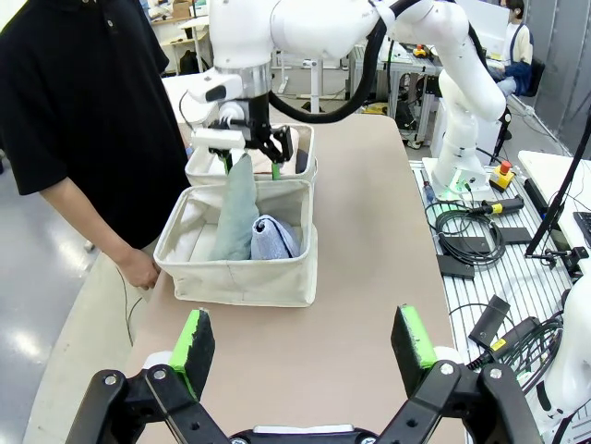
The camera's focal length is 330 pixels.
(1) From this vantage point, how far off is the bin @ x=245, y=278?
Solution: 560 millimetres
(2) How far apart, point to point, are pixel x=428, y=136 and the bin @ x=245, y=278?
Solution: 2543 millimetres
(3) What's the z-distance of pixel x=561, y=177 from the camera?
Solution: 979 millimetres
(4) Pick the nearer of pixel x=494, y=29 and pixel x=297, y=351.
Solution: pixel x=297, y=351
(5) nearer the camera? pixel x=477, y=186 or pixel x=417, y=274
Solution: pixel x=417, y=274
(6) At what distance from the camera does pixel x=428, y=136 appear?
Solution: 2621 millimetres
